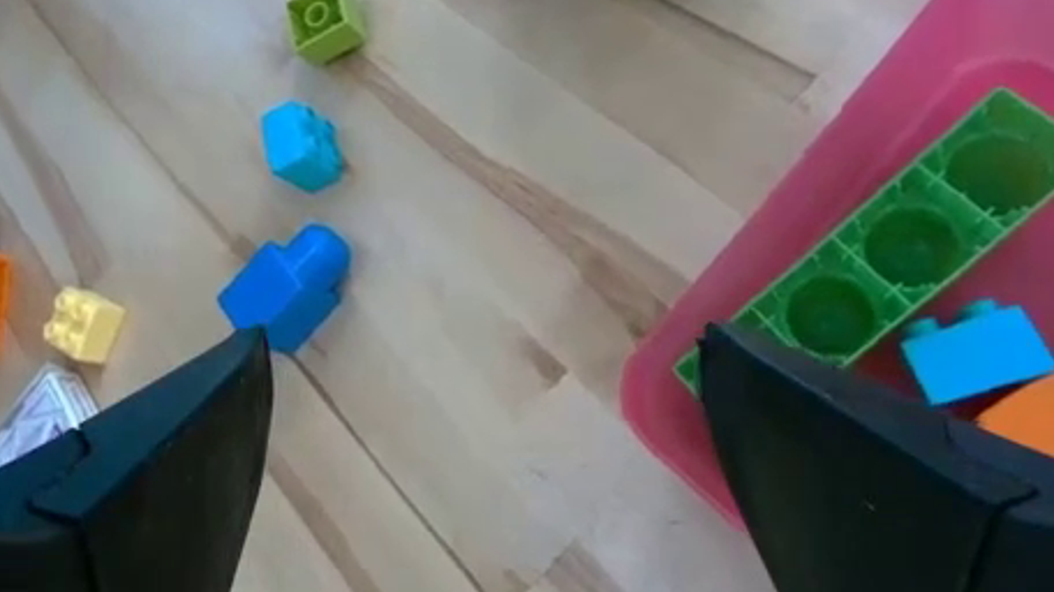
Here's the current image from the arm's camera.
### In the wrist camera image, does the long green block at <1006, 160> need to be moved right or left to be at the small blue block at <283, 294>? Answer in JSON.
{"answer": "left"}

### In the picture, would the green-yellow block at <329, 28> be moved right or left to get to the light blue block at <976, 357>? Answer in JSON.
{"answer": "right"}

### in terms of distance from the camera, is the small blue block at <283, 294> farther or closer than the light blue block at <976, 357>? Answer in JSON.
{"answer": "farther"}

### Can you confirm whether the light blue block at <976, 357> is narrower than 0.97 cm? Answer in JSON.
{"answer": false}

